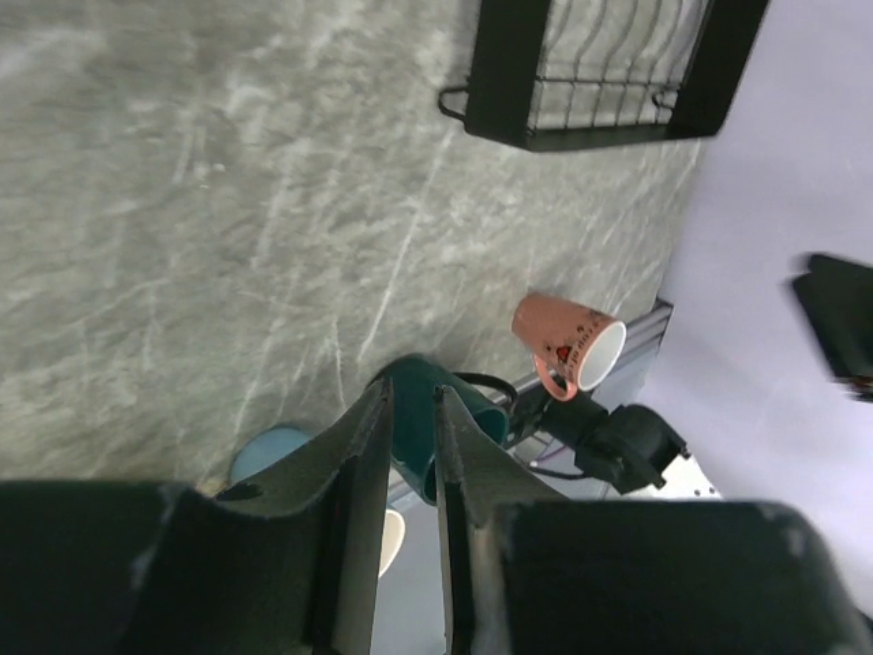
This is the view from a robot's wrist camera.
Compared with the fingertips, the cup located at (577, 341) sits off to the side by 4.9in right.
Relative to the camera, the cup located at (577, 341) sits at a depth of 17.8in.
